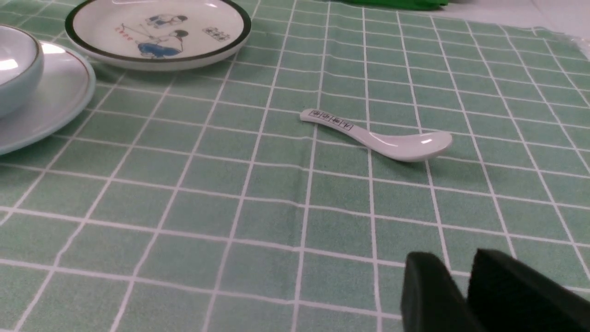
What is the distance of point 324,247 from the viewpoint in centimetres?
27.5

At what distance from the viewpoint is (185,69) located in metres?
0.397

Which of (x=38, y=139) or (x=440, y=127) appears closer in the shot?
(x=38, y=139)

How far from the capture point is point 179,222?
27.9 cm

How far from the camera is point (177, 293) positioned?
24.1cm

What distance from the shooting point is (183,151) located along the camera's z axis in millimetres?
332

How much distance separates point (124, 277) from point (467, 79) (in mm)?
394

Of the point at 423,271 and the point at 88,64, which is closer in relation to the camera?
the point at 423,271

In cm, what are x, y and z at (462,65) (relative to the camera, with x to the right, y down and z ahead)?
(18.3, -12.5, 48.5)

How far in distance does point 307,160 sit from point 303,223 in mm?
67

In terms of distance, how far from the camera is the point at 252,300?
24.2 centimetres

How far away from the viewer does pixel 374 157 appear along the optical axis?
35.0 centimetres

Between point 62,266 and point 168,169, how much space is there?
0.098 m

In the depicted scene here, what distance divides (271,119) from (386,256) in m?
0.165

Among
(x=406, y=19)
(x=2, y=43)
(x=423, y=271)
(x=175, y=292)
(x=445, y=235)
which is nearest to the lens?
(x=423, y=271)

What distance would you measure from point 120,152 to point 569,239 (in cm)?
33.9

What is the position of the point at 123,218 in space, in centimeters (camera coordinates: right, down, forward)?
(-11.9, 3.0, 27.8)

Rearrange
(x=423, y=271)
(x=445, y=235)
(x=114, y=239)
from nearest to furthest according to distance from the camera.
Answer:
(x=423, y=271), (x=114, y=239), (x=445, y=235)

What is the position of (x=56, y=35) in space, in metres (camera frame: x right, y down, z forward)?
(-0.265, -0.148, 0.450)

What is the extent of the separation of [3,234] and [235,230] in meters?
0.142

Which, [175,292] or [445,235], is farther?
[445,235]

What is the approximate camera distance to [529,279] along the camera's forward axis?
0.313ft

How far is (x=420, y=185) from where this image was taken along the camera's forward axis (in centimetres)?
32.9
